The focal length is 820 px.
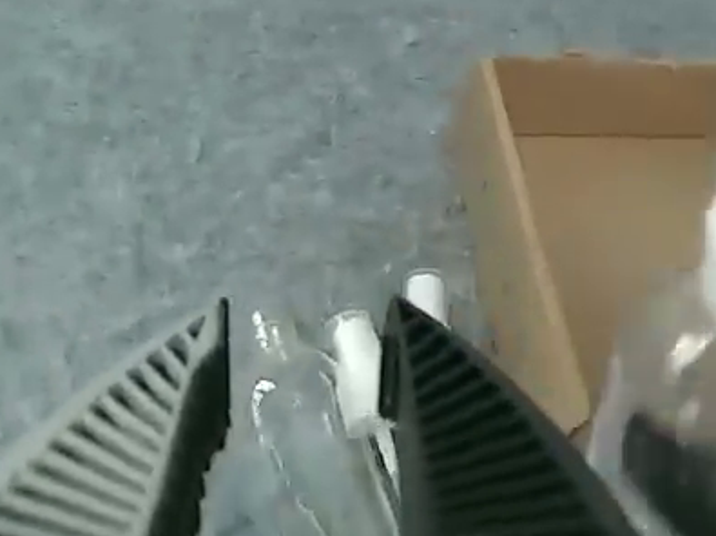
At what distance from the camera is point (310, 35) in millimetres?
448

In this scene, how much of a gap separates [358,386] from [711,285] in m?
0.171

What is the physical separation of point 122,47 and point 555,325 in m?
0.270

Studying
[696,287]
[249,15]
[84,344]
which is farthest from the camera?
[249,15]

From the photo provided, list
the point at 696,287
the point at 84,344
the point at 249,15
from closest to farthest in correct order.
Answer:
the point at 696,287 → the point at 84,344 → the point at 249,15

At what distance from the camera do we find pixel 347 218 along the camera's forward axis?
0.375 metres

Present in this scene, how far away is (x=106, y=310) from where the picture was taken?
32.9cm

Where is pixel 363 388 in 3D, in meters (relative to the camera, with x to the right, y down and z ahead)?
(0.002, 0.044, 0.301)

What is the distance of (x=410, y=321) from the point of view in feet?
0.407

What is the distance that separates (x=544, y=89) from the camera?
0.389m

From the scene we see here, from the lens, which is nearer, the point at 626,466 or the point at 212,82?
the point at 626,466

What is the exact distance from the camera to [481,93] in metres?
0.362

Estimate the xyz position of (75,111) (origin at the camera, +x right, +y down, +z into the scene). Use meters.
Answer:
(-0.137, -0.076, 0.388)

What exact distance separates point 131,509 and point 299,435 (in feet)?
0.706

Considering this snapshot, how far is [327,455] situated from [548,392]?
81 millimetres

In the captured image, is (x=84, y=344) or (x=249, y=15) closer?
(x=84, y=344)

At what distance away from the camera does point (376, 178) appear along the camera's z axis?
1.283ft

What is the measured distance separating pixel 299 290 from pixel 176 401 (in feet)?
0.796

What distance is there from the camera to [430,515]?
9.0cm

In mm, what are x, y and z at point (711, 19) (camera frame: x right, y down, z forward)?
(218, -154, 507)

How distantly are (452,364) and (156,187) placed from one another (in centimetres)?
28.0

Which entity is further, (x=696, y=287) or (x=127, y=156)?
(x=127, y=156)

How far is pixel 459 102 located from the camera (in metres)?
0.387
